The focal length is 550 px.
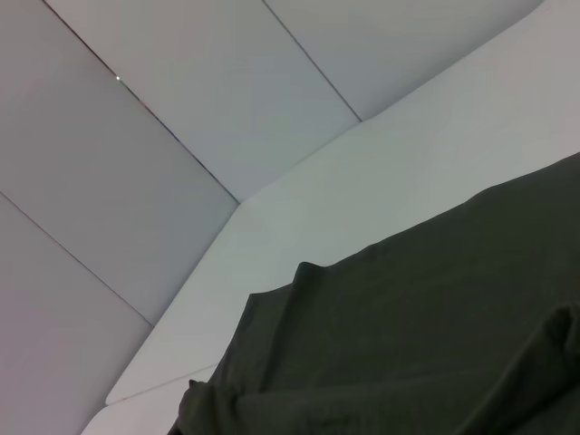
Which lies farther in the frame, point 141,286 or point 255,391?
point 141,286

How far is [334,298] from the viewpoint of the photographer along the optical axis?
599 mm

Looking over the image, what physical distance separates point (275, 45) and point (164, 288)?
0.538 meters

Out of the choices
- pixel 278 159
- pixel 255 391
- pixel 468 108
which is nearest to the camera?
pixel 255 391

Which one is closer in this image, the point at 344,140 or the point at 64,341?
the point at 64,341

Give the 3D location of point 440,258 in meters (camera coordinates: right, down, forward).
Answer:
(0.134, 0.037, 0.507)

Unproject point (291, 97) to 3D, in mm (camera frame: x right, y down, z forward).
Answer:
(-8, -249, 1124)

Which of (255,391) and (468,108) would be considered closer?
(255,391)

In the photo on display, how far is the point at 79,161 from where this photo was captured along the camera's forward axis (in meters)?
1.113

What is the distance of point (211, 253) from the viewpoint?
3.958 ft

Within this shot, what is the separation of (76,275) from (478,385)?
0.850 meters

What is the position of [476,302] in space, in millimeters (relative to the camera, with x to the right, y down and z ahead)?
(138, 64, 421)

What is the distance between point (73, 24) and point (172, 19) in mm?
253

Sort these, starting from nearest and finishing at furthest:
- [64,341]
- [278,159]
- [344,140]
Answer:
[64,341] → [344,140] → [278,159]

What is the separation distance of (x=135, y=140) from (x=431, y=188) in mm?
793

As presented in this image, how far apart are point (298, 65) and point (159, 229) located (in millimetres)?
454

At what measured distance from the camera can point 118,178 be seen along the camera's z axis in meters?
1.161

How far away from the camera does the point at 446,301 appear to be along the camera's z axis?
0.451 meters

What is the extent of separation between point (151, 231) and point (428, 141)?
2.143ft

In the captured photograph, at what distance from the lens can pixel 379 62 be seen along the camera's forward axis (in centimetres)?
101.2

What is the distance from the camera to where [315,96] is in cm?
110.3

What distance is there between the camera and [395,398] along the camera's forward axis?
403mm

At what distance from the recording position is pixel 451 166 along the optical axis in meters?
0.642
